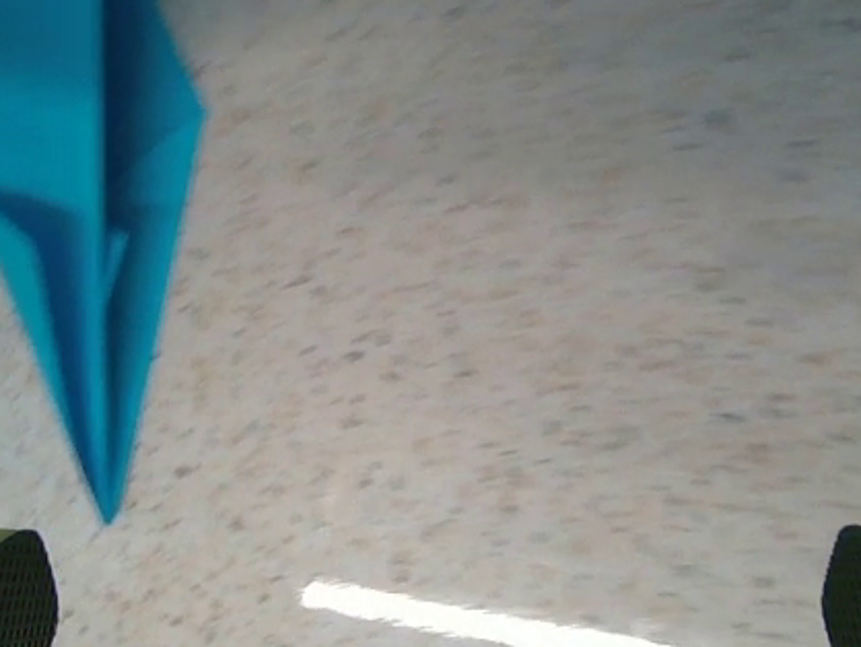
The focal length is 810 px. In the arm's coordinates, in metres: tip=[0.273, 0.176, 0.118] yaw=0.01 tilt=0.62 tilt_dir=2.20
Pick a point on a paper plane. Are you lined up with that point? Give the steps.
Paper plane: pixel (83, 118)
Spot straight below the gripper: (612, 426)
Error right in the image ≈ -0.146 m
Error up in the image ≈ 0.084 m
Image right, in the arm's axes = (cos(yaw), sin(yaw)) = (cos(0.01), sin(0.01)) = (1.000, 0.010)
Image up, in the arm's axes = (-sin(yaw), cos(yaw)) = (-0.010, 1.000)
Move = error right × image right + error up × image up = -0.146 × (1.000, 0.010) + 0.084 × (-0.010, 1.000) = (-0.147, 0.083) m
Target = tip + move = (0.273, 0.176) + (-0.147, 0.083) = (0.126, 0.259) m
Length of the move = √((-0.147)² + 0.083²) = 0.169 m
Lined up (within 0.02 m)? 0.169 ≥ 0.02, so no
